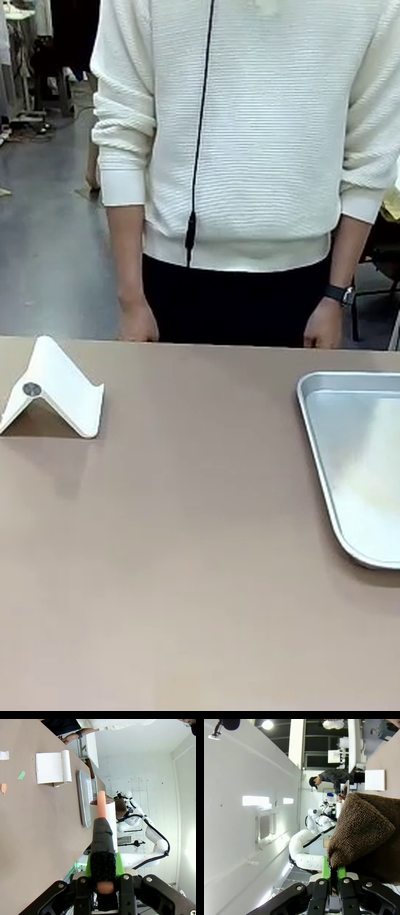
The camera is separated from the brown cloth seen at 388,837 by 0.11 m.
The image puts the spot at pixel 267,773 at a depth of 3.33 m.
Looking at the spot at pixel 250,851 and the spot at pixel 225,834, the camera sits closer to the spot at pixel 225,834.
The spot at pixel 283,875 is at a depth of 4.68 m.
